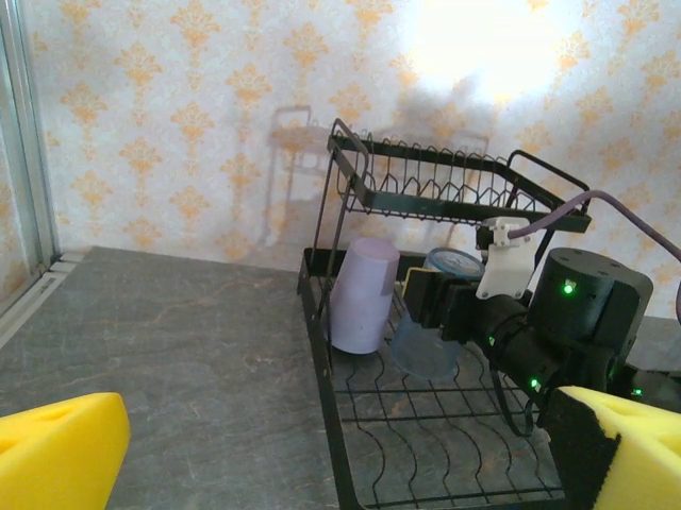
Say the depth of the point at (667, 366). Measure in centimeters. Tell me briefly.
The camera sees the point at (667, 366) at a depth of 67.3 cm.
Say the depth of the point at (82, 140). Measure in centimeters. Tell me briefly.
The camera sees the point at (82, 140) at a depth of 58.8 cm.
Say the depth of the point at (449, 275). Measure in centimeters. Tell me briefly.
The camera sees the point at (449, 275) at a depth of 41.2 cm.
Say the depth of the point at (572, 140). Measure in centimeters. Tell me briefly.
The camera sees the point at (572, 140) at a depth of 63.5 cm.
Say the depth of the point at (431, 259). Measure in centimeters. Tell me briefly.
The camera sees the point at (431, 259) at a depth of 45.7 cm.
Say the depth of the point at (633, 248). Measure in centimeters. Tell me briefly.
The camera sees the point at (633, 248) at a depth of 73.8 cm.
